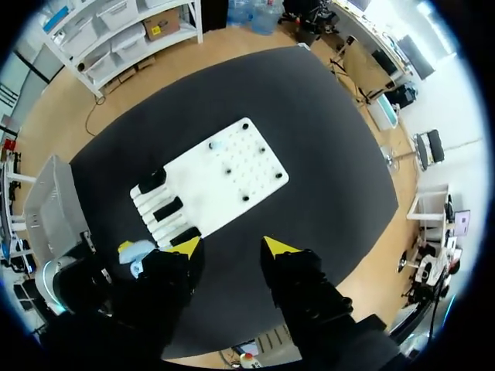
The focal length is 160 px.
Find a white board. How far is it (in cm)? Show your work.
Position in the image: (233, 170)
Edge pixels: (186, 152), (230, 221)
Size in the image = √((230 - 186)² + (221 - 152)²) = 82 px
True size ≈ 16.0 cm
Distance = focal length · true size / size in the image = 160 · 16.0 / 82 = 31.2 cm
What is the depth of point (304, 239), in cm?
32.2
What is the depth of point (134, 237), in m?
0.286
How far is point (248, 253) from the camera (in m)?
0.308
